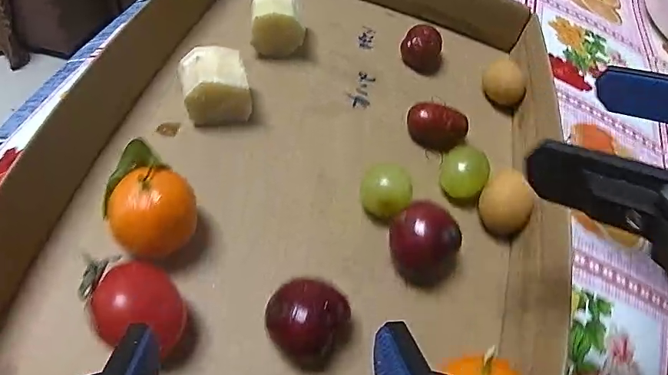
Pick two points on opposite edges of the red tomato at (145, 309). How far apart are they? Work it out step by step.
Real size ≈ 3.4 cm
Endpoints: (91, 293), (190, 323)
Apparent size = √((190 − 91)² + (323 − 293)²) = 103 px
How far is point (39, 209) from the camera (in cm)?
17.8
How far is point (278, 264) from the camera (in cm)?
18.3
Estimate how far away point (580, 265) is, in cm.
19.3
